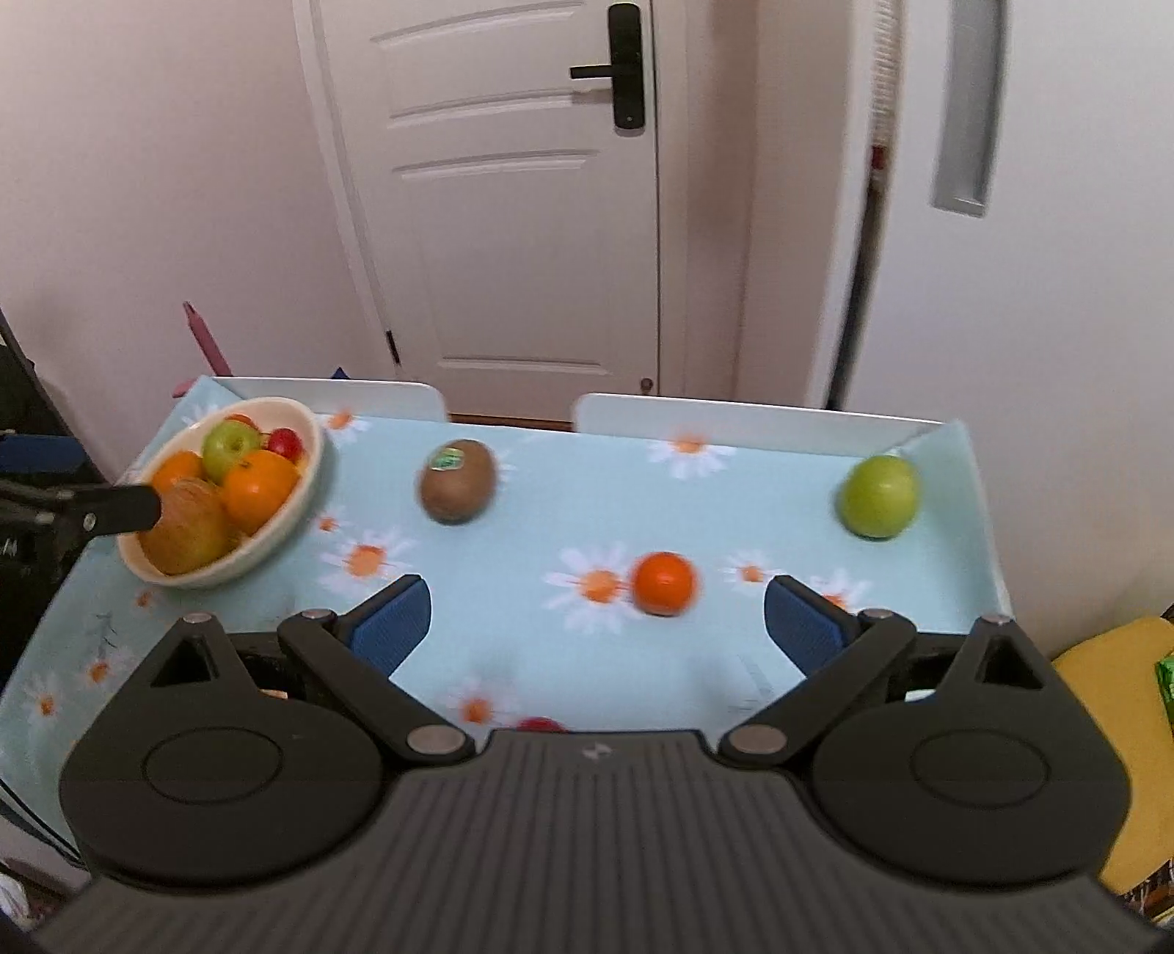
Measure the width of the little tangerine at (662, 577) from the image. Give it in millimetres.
Measured across, the little tangerine at (662, 577) comes to 35 millimetres.
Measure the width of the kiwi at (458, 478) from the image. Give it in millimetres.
Measured across, the kiwi at (458, 478) comes to 51 millimetres.
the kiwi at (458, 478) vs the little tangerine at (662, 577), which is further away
Measured from the camera, the farther of the kiwi at (458, 478) and the little tangerine at (662, 577) is the kiwi.
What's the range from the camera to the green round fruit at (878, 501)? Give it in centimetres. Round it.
In this image, the depth of the green round fruit at (878, 501) is roughly 30 centimetres.
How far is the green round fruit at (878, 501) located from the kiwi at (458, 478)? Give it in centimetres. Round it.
The distance of the green round fruit at (878, 501) from the kiwi at (458, 478) is about 26 centimetres.
